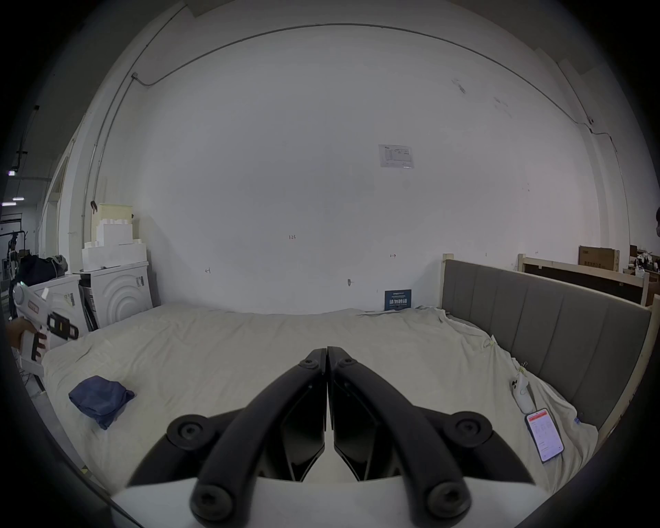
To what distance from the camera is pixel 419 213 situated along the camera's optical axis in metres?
1.112

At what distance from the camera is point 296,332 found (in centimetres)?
86.3

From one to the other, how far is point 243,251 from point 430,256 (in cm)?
119.2

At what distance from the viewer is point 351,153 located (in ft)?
3.553

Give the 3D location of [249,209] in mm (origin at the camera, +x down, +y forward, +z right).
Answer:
(-350, 1141, -512)

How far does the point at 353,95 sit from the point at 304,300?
4.729 feet

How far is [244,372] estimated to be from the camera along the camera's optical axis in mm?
540

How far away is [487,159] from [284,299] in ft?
5.939

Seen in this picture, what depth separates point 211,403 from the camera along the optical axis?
379mm

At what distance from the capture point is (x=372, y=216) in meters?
1.126

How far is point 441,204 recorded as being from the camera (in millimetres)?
1098

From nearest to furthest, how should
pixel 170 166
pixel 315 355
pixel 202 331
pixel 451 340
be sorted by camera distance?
pixel 315 355, pixel 451 340, pixel 202 331, pixel 170 166

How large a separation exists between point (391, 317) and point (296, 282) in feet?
1.944

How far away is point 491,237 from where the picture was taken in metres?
1.101

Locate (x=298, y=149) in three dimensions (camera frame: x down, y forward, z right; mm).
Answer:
(-728, 1086, -202)

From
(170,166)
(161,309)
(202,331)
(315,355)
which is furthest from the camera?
(170,166)

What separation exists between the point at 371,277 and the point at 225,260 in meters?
0.956

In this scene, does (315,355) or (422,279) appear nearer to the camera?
(315,355)

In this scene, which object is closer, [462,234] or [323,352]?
[323,352]

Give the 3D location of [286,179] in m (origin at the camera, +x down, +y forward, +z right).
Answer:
(-0.521, 1.114, -0.274)

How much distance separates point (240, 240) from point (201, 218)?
36.5 centimetres

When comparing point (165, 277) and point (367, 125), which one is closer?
point (367, 125)

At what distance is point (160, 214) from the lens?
45.87 inches
